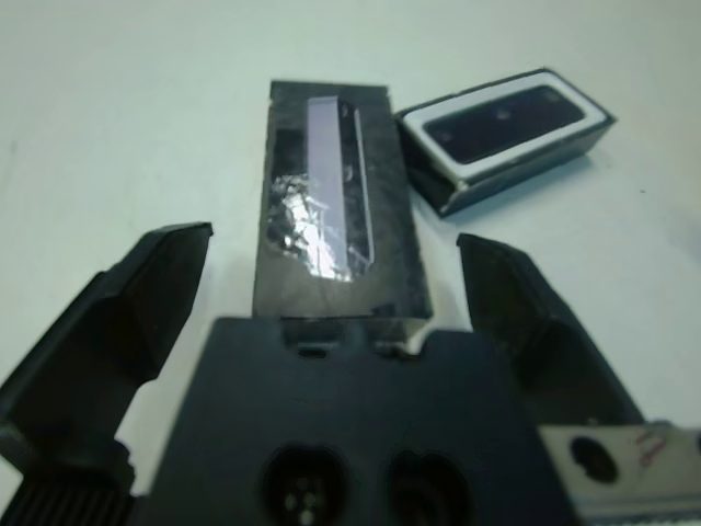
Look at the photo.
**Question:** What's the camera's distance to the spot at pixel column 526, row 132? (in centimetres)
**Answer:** 16.1 centimetres

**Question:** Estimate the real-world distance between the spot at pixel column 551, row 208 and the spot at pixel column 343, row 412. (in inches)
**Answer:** 7.4 inches

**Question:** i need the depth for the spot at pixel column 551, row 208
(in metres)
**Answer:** 0.181 metres

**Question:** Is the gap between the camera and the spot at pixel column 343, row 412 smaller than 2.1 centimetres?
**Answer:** no

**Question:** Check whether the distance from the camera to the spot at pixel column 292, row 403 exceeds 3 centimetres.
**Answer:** yes

